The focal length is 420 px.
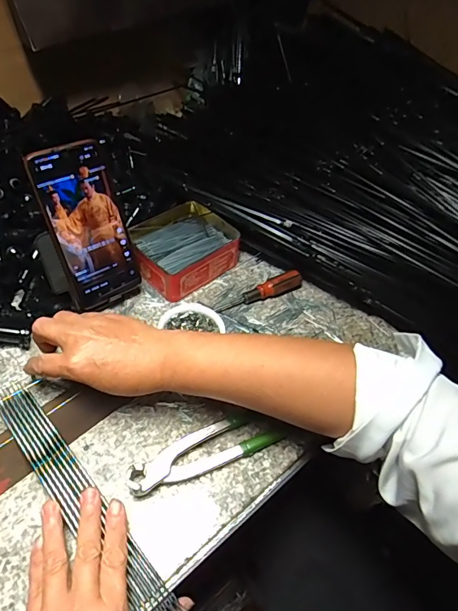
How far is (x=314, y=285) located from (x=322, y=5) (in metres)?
0.491

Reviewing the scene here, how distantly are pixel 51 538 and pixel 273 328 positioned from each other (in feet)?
0.989

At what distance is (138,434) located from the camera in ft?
1.309

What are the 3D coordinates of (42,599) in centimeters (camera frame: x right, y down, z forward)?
(-13.1, 20.6, 29.3)

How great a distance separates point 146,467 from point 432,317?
0.347m

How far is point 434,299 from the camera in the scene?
18.24 inches

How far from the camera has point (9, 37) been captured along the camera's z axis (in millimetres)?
555

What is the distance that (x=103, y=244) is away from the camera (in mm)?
456

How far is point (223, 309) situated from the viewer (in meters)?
0.506

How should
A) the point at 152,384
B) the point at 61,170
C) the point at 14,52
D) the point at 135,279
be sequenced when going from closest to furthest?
the point at 152,384, the point at 61,170, the point at 135,279, the point at 14,52

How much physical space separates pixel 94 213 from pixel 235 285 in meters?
0.194

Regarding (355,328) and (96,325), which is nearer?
(96,325)

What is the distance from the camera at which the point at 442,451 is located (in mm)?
273

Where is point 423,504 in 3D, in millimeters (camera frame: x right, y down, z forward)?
(132, 136, 284)

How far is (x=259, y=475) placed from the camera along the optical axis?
0.385 m

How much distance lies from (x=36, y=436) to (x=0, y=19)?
52.9 centimetres

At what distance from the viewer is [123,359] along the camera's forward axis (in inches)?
14.04

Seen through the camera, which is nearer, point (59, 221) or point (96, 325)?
point (96, 325)

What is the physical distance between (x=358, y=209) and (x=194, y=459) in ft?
1.093

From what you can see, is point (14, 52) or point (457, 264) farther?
point (14, 52)

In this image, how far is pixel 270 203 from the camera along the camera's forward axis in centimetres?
52.4

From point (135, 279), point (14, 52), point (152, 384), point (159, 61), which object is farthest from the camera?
point (159, 61)

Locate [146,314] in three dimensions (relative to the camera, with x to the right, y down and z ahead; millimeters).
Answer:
(-98, 11, 496)
